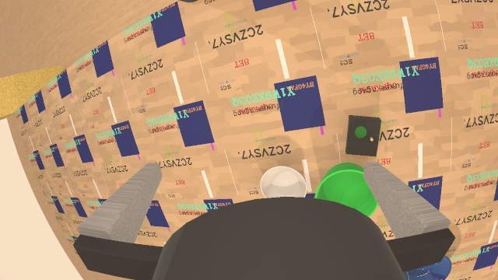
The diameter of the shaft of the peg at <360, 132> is 2.2 cm.
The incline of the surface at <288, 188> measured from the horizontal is 0°.
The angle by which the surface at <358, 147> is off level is 0°.
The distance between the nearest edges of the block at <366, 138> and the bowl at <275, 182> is 9.5 cm.
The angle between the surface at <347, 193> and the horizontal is 0°.
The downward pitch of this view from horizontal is 63°.
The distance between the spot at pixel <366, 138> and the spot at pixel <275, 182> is 21.2 cm.
